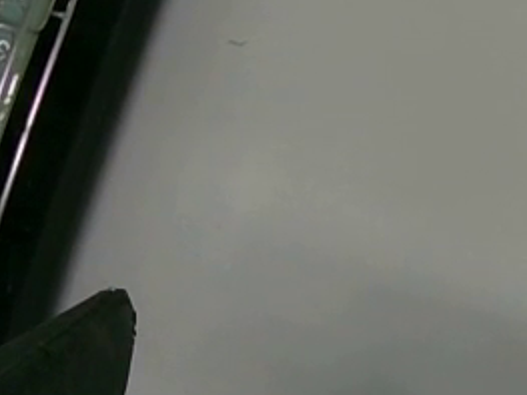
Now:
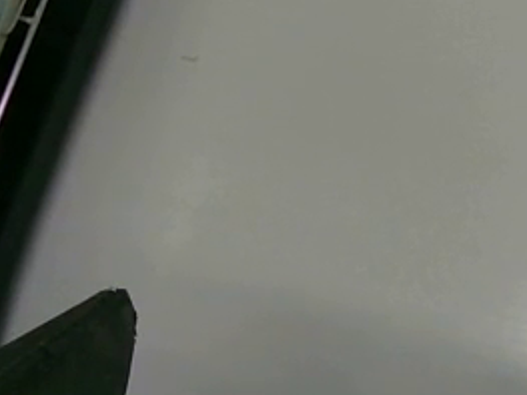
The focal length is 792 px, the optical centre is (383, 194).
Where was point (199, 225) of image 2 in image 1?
[245, 230]
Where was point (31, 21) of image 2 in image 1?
[63, 15]
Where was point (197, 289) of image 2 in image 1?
[243, 300]
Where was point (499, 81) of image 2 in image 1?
out of view
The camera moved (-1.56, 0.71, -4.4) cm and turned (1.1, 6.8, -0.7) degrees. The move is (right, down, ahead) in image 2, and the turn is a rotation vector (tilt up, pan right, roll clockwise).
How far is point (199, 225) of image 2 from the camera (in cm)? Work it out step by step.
Same point in image 1: (245, 230)
Lens distortion: small
Without the rotation = (245, 230) rotated by (-1.1, -6.8, 0.7) degrees = (145, 244)
Disparity in x = 145 - 199 = -54 px
Pixels from centre = 145 - 383 = -238 px
Depth = (focal length * move right - pixels from centre * move ahead) / disparity = (792 * (-1.56) - (-238) * (-4.4)) / (-54) = (-1235.52 - 1047.2) / (-54) = -2282.72 / (-54) = 42.3 cm
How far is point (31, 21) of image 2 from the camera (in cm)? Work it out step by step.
Same point in image 1: (63, 15)
Lens distortion: small
Without the rotation = (63, 15) rotated by (-1.1, -6.8, 0.7) degrees = (-48, 16)
Disparity in x = -48 - 31 = -79 px
Pixels from centre = -48 - 383 = -431 px
Depth = (focal length * move right - pixels from centre * move ahead) / disparity = (792 * (-1.56) - (-431) * (-4.4)) / (-79) = (-1235.52 - 1896.4) / (-79) = -3131.92 / (-79) = 39.6 cm
